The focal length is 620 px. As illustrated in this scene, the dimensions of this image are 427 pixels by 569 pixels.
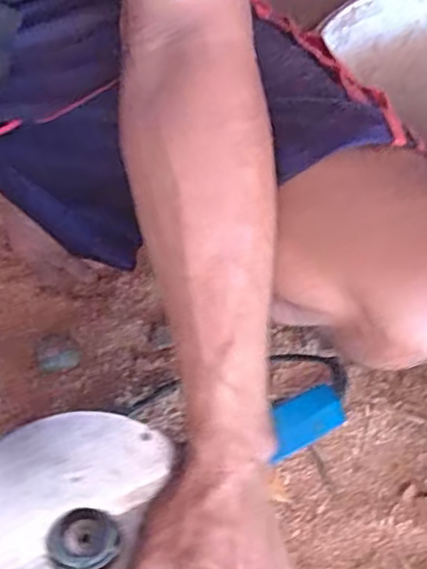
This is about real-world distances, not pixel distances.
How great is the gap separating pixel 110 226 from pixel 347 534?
1.111ft

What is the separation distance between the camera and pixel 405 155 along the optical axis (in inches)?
14.22

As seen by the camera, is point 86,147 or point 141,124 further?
point 86,147

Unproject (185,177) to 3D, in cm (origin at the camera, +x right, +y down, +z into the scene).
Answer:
(-1.4, -5.3, 33.5)

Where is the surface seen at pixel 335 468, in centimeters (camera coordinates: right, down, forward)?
(11.4, 17.0, 55.0)

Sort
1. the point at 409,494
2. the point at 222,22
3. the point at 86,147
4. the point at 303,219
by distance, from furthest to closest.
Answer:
the point at 409,494 → the point at 86,147 → the point at 303,219 → the point at 222,22

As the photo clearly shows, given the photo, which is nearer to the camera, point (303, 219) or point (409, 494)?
point (303, 219)

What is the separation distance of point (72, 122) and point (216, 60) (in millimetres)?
129

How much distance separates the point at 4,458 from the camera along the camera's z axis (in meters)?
0.35

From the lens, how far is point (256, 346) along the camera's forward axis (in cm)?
34.8

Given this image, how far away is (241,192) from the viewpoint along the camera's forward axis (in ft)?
1.11

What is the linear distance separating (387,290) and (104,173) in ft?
0.67

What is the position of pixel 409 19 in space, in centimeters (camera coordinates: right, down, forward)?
(15.9, -20.9, 53.7)

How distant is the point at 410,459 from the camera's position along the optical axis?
1.814 feet

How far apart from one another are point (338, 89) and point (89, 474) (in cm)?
26.7

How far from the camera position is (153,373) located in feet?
1.95

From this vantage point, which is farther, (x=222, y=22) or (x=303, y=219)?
(x=303, y=219)

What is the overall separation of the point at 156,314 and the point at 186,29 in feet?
1.10

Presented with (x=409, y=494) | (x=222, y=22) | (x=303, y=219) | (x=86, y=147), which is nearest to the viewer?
(x=222, y=22)

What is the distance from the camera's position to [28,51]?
1.366ft

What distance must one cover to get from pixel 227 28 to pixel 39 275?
1.241ft

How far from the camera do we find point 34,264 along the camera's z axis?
0.64 m

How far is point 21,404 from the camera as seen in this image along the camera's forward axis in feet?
1.94
